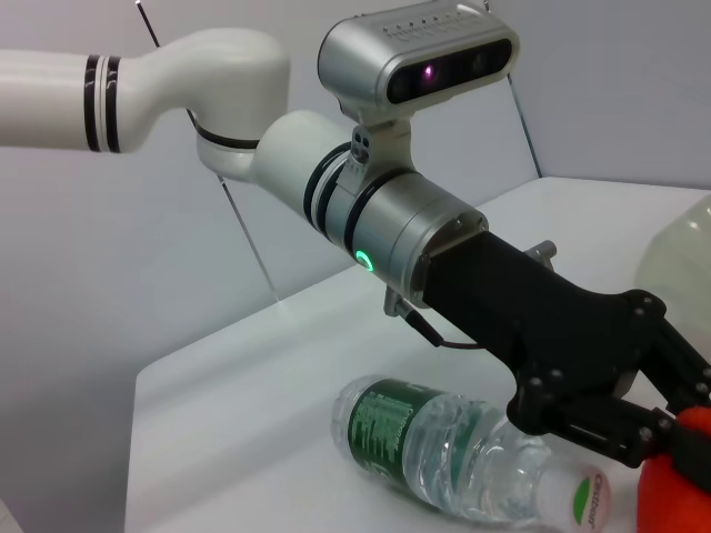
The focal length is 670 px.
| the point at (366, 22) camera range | 300 millimeters |
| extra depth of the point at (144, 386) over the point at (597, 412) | 514 millimeters |
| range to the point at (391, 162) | 342 millimeters |
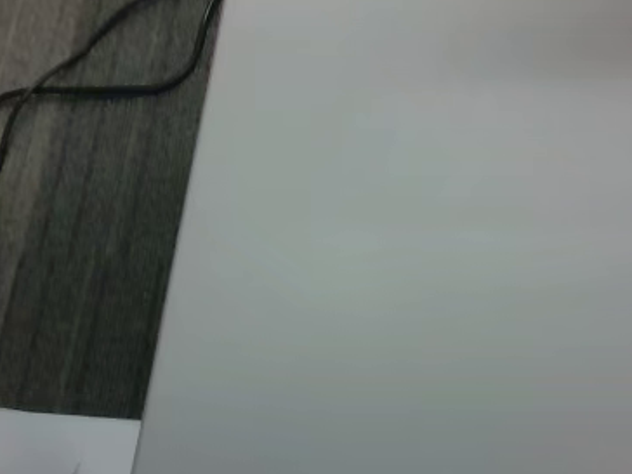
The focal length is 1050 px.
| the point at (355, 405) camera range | 229 millimeters |
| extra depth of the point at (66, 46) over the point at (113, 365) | 202 millimeters |
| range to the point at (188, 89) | 1249 millimeters |
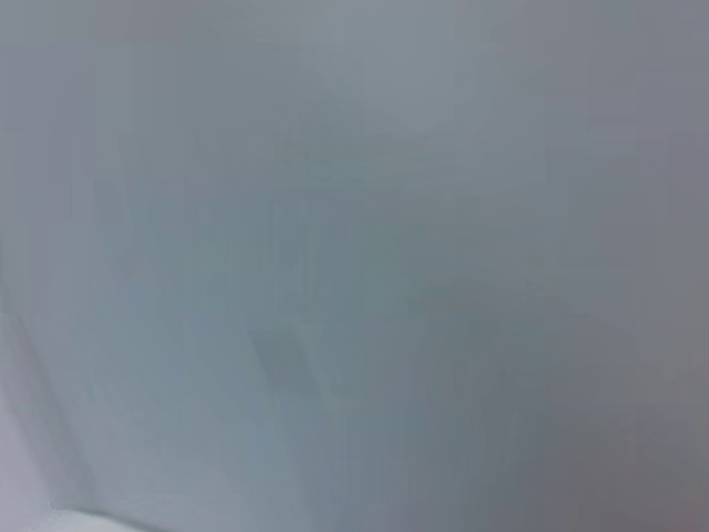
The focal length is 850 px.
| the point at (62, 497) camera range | 873 millimeters |
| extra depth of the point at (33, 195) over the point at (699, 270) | 400 millimeters |
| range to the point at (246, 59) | 503 millimeters |
